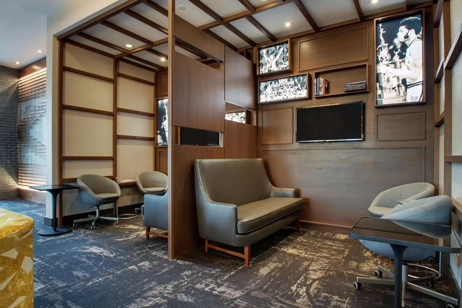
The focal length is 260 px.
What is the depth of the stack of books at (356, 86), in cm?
392.4
